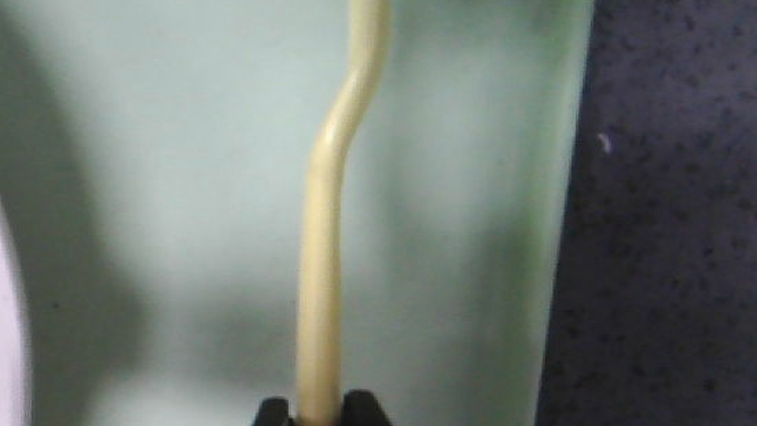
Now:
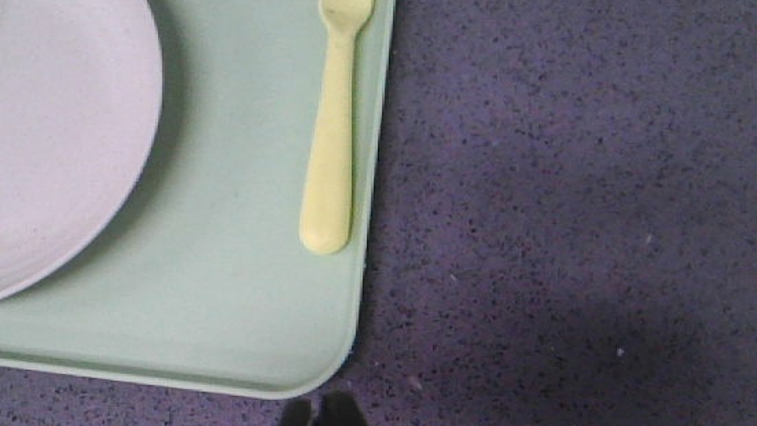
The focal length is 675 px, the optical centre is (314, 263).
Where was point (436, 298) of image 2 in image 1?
out of view
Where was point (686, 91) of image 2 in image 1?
out of view
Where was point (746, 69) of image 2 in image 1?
out of view
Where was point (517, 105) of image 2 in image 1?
out of view
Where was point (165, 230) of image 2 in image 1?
out of view
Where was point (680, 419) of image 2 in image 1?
out of view
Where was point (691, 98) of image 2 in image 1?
out of view
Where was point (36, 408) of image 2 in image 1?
out of view
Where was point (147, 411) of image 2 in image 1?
out of view
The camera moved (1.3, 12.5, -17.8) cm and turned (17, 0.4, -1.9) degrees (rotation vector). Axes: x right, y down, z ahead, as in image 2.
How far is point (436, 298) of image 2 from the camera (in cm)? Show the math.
Same point in image 1: out of view, so can't triangulate
Depth ~ 29.4 cm
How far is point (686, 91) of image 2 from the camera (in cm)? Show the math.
Same point in image 1: out of view, so can't triangulate
Depth ~ 30.5 cm
